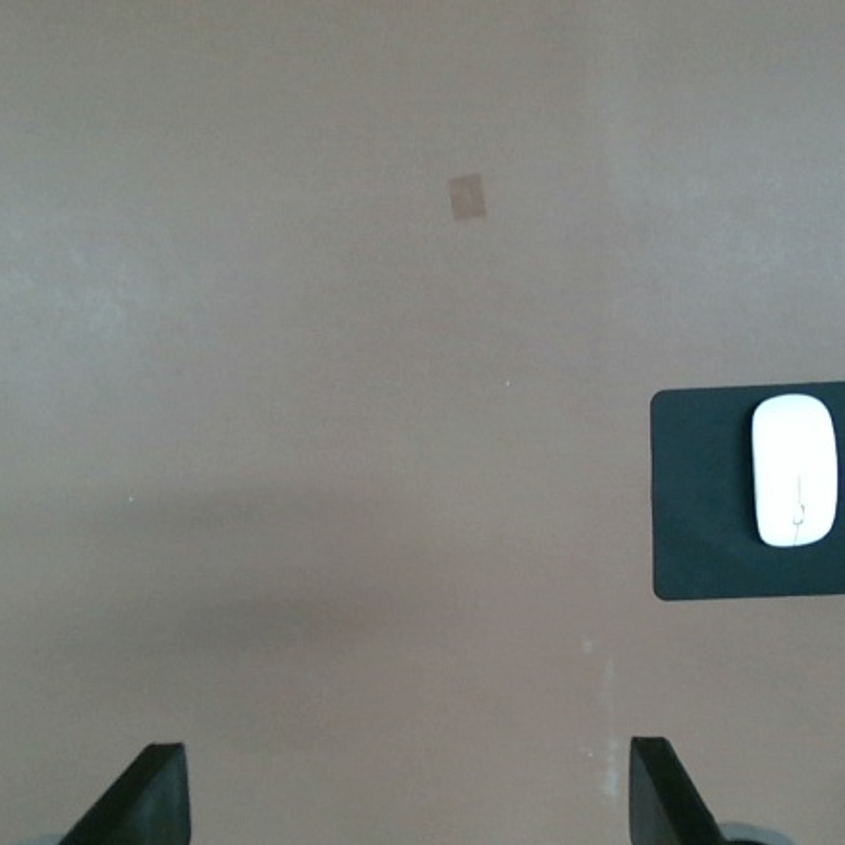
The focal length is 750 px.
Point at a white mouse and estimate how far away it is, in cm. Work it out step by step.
Location: (793, 433)
Edges: (794, 394), (794, 546)
Apparent span = 546 - 394 = 152 px
Real span ~ 11.2 cm
Depth = focal length * real span / apparent span = 750 * 11.2 / 152 = 55.3 cm
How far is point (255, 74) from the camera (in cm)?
52.7
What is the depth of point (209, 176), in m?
0.540
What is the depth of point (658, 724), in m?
0.591
